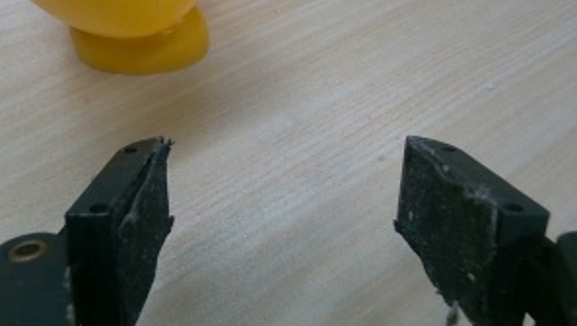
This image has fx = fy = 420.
closer to camera: the point at 65,208 or the point at 457,24?
the point at 65,208

Under 50 mm from the camera, the point at 500,239? Reply YES or NO.
NO

Checking: how far is the point at 96,214 from my camera right now?
65 mm

What depth does the camera see the point at 218,113 at?
149 mm

So how far away from us is the point at 201,315 in this picture?
117 mm

Give me the depth of the point at 517,55.
184 mm

